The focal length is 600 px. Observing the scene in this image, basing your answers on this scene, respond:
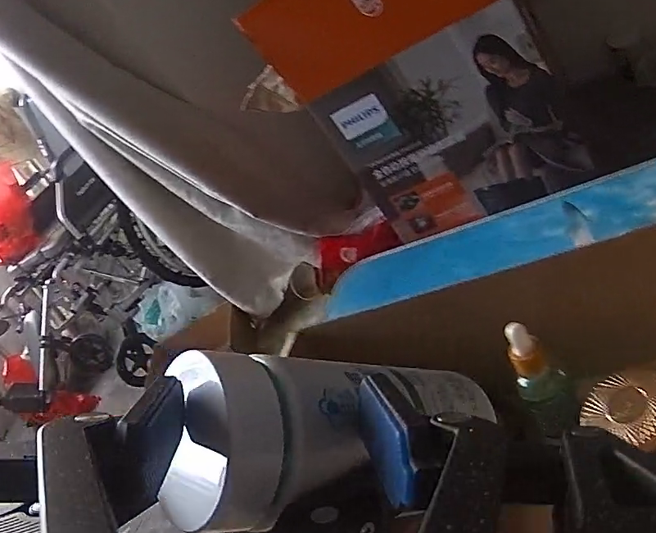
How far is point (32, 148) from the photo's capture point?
2381 mm

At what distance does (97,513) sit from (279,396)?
7.6 centimetres

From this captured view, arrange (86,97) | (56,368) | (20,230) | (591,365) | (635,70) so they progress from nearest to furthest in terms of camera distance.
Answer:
(591,365) → (86,97) → (635,70) → (56,368) → (20,230)

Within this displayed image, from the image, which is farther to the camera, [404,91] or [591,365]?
[404,91]

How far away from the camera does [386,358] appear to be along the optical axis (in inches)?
17.70

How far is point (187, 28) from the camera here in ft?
4.90

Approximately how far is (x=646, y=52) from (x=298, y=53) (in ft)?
3.40

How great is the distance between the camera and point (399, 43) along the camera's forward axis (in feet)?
3.44

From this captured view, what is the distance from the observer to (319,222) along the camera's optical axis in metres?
1.63

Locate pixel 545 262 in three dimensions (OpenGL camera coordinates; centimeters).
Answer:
(13.1, 0.2, -35.3)

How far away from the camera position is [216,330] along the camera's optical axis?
1729 mm

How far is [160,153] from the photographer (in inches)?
55.37

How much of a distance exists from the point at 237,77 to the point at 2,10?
65.3cm

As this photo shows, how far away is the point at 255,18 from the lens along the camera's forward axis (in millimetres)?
1044

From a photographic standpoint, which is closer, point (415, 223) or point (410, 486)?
point (410, 486)

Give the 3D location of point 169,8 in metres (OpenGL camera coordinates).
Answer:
(-0.401, 0.667, -1.454)

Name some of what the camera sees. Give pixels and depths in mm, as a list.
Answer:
- dropper bottle (534, 374): 366 mm

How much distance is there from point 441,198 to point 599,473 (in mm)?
1211
